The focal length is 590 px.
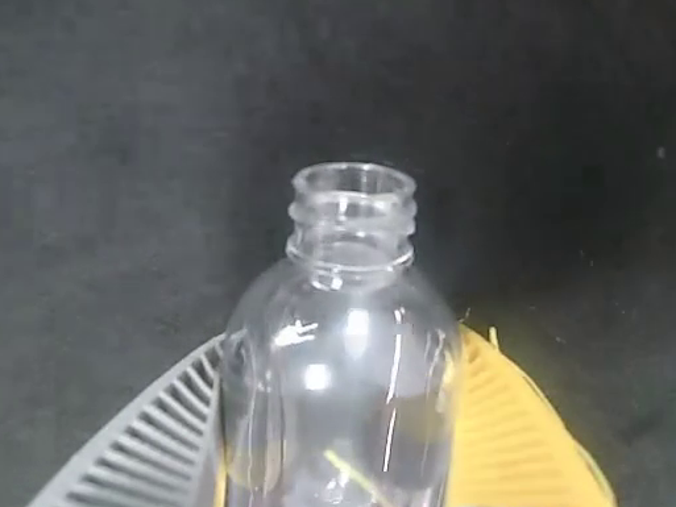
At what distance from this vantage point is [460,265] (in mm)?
135

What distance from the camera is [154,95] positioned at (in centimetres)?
13.0

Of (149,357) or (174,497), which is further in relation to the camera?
(149,357)

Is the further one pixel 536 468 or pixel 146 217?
pixel 146 217

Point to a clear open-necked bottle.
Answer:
[338, 391]

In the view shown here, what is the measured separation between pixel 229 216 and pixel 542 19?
7.7 cm

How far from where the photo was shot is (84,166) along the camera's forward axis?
137 mm

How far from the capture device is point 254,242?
0.139 m

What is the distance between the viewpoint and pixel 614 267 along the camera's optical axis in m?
0.132

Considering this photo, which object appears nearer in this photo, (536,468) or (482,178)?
(536,468)

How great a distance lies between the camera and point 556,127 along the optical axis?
4.86 inches

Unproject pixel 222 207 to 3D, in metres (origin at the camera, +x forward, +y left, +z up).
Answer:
(0.137, 0.026, 0.010)

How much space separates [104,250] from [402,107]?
7.7 cm

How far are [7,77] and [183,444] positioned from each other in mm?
91

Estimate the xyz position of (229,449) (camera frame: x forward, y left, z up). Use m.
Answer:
(0.107, 0.020, -0.035)

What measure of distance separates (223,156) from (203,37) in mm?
24

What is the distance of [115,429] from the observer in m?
0.098

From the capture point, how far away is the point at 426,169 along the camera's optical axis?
0.422 ft
